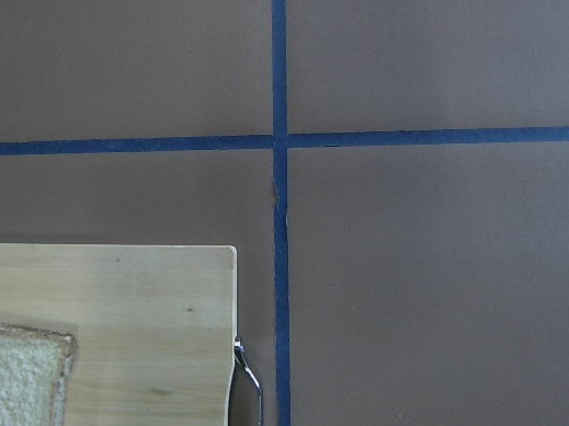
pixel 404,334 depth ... 35.6 centimeters.
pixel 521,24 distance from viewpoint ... 35.6 centimeters.
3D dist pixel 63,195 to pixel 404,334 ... 26.5 centimeters.
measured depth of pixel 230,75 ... 36.7 centimeters.
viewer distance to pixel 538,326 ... 35.1 centimeters.
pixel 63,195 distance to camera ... 37.0 centimeters.
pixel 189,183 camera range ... 36.6 centimeters.
